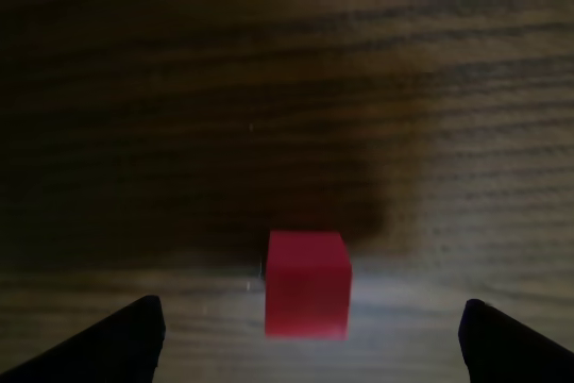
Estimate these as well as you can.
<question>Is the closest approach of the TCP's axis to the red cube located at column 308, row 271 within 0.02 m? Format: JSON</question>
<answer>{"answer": true}</answer>
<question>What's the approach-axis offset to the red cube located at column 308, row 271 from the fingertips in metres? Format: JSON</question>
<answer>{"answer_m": 0.009}</answer>
